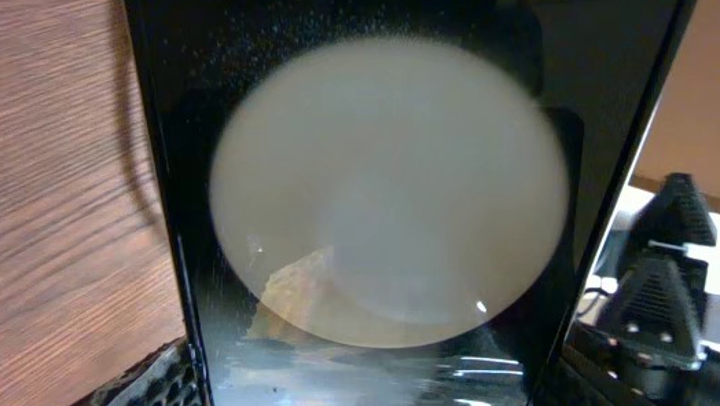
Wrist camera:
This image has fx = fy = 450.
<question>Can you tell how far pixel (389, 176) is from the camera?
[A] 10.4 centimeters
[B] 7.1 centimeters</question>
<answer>B</answer>
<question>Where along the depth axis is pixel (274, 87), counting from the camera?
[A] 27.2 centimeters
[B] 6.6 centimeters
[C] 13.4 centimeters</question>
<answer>B</answer>
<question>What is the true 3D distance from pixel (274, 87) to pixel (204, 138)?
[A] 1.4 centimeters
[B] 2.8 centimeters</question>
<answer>A</answer>
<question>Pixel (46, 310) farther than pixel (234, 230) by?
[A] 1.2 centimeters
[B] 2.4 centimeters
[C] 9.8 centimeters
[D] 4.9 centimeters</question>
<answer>C</answer>
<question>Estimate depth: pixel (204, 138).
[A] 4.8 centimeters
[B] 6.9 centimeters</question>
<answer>B</answer>
